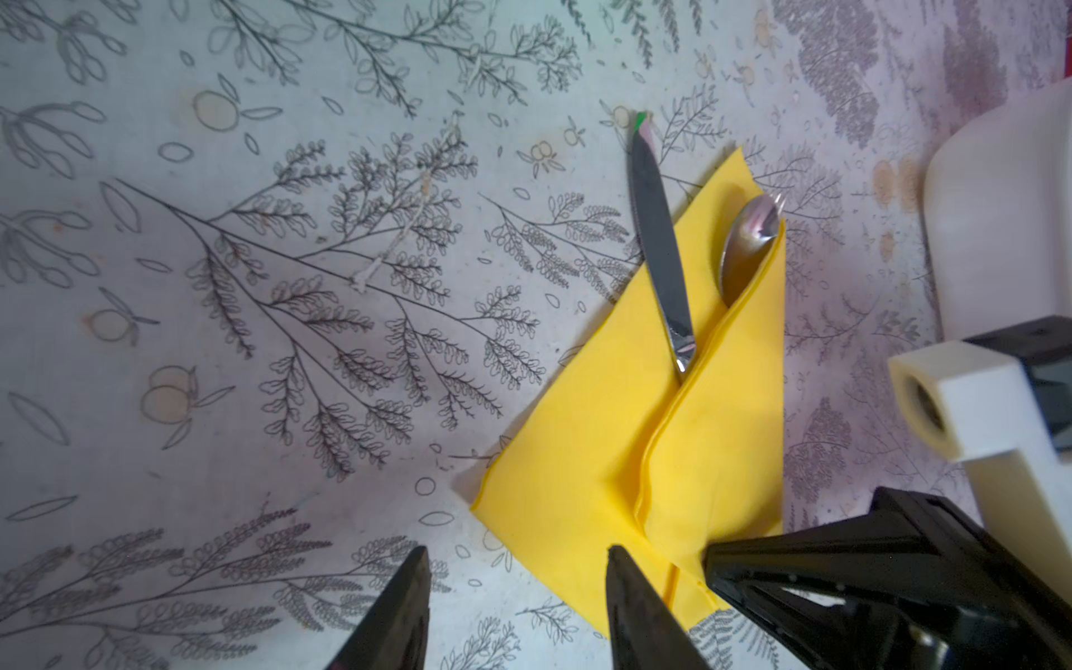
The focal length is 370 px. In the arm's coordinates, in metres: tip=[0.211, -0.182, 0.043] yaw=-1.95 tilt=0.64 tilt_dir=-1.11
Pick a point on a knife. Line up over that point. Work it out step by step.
Knife: at (657, 243)
Spot straight below the gripper: (467, 511)
Error right in the picture ≈ 0.083 m
Error up in the picture ≈ 0.093 m
Picture right, in the arm's axes = (cos(yaw), sin(yaw)) = (cos(-1.95), sin(-1.95)) = (-0.370, -0.929)
Picture up, in the arm's axes = (-sin(yaw), cos(yaw)) = (0.929, -0.370)
Move = error right * picture right + error up * picture up = 0.083 * (-0.370, -0.929) + 0.093 * (0.929, -0.370) = (0.056, -0.112) m
New position = tip + move = (0.211, -0.182) + (0.056, -0.112) = (0.267, -0.294) m
Distance to move = sqrt(0.056^2 + (-0.112)^2) = 0.125 m
Lined up before moving (within 0.02 m)? 0.125 >= 0.02, so no
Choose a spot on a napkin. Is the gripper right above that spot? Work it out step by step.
Napkin: at (579, 464)
Spot straight below the gripper: (467, 511)
Error right in the picture ≈ 0.045 m
Error up in the picture ≈ 0.009 m
Picture right, in the arm's axes = (cos(yaw), sin(yaw)) = (cos(-1.95), sin(-1.95)) = (-0.370, -0.929)
Picture up, in the arm's axes = (-sin(yaw), cos(yaw)) = (0.929, -0.370)
Move = error right * picture right + error up * picture up = 0.045 * (-0.370, -0.929) + 0.009 * (0.929, -0.370) = (-0.008, -0.045) m
New position = tip + move = (0.211, -0.182) + (-0.008, -0.045) = (0.203, -0.227) m
Distance to move = sqrt((-0.008)^2 + (-0.045)^2) = 0.046 m
Lined up (within 0.02 m)? 0.046 >= 0.02, so no
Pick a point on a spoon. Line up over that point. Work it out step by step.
Spoon: at (746, 243)
Spot straight below the gripper: (467, 511)
Error right in the picture ≈ 0.128 m
Error up in the picture ≈ 0.096 m
Picture right, in the arm's axes = (cos(yaw), sin(yaw)) = (cos(-1.95), sin(-1.95)) = (-0.370, -0.929)
Picture up, in the arm's axes = (-sin(yaw), cos(yaw)) = (0.929, -0.370)
Move = error right * picture right + error up * picture up = 0.128 * (-0.370, -0.929) + 0.096 * (0.929, -0.370) = (0.042, -0.154) m
New position = tip + move = (0.211, -0.182) + (0.042, -0.154) = (0.253, -0.336) m
Distance to move = sqrt(0.042^2 + (-0.154)^2) = 0.160 m
Lined up before moving (within 0.02 m)? 0.160 >= 0.02, so no
